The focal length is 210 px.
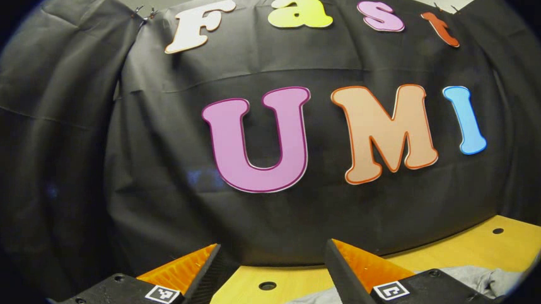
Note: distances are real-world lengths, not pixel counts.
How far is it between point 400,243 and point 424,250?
0.110 metres

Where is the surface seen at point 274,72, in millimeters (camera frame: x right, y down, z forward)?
(12, -279, 579)

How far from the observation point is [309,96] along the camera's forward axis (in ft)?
1.740

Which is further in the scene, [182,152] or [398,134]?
[182,152]

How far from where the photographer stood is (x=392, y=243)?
19.01 inches

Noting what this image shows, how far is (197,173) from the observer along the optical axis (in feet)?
1.909

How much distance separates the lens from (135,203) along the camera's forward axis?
1.818 feet

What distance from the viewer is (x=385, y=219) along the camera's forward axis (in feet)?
1.636

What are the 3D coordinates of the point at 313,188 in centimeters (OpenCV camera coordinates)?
(11.9, 11.7, 54.8)

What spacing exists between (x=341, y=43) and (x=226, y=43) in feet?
1.322

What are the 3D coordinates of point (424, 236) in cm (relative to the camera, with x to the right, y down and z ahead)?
(48.7, 30.4, 44.8)

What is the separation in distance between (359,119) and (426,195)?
343 mm

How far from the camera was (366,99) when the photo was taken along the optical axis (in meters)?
0.529

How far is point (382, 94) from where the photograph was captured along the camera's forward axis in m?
0.526

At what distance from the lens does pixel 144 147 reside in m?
0.583

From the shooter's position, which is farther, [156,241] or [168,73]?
[168,73]

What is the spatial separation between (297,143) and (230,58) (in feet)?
1.285

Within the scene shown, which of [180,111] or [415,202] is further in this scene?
[180,111]

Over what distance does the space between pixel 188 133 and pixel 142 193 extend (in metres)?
0.283

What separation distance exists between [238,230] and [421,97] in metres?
0.757

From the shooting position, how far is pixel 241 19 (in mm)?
624
